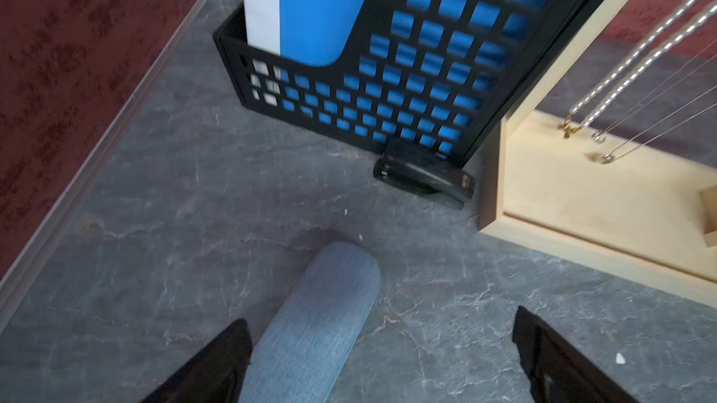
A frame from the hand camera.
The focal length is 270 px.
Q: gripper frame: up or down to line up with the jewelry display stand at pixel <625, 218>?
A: down
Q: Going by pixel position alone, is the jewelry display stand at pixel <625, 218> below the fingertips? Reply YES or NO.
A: NO
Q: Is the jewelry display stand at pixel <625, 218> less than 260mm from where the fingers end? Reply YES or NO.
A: NO
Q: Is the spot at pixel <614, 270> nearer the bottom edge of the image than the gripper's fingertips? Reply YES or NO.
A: NO
